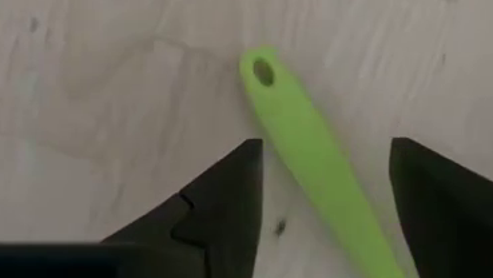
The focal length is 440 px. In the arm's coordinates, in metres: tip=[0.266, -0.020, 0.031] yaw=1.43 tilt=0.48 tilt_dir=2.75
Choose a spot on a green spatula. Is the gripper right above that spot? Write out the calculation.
Green spatula: at (291, 120)
Spot straight below the gripper: (302, 149)
Gap right in the image ≈ -0.004 m
Gap up in the image ≈ 0.009 m
Image right, in the arm's axes = (cos(yaw), sin(yaw)) = (cos(1.43), sin(1.43)) = (0.140, 0.990)
Image up, in the arm's axes = (-sin(yaw), cos(yaw)) = (-0.990, 0.140)
Move = gap right × image right + gap up × image up = -0.004 × (0.140, 0.990) + 0.009 × (-0.990, 0.140) = (-0.009, -0.003) m
Target = tip + move = (0.266, -0.020) + (-0.009, -0.003) = (0.257, -0.023) m
Length of the move = √((-0.009)² + (-0.003)²) = 0.009 m
Lined up (within 0.02 m)? 0.009 < 0.02, so yes
